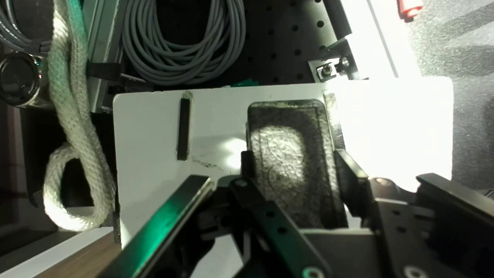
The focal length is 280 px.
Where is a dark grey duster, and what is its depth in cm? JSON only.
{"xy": [292, 160], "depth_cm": 15.2}
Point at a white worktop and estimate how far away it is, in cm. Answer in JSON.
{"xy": [152, 131], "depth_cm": 27.3}
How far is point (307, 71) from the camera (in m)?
0.289
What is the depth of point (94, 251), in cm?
104.2
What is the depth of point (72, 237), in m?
1.205
